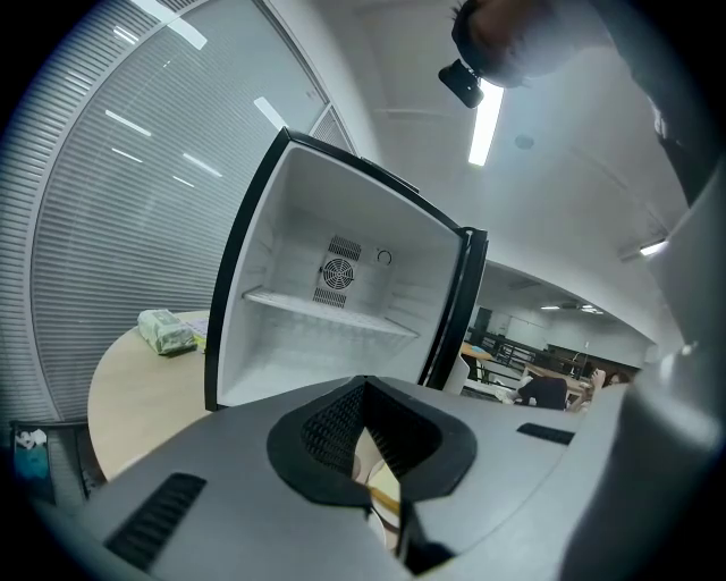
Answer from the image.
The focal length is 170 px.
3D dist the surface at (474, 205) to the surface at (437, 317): 298 cm
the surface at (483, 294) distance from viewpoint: 355 cm
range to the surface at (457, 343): 33 cm
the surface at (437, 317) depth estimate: 35 cm
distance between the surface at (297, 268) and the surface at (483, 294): 437 cm
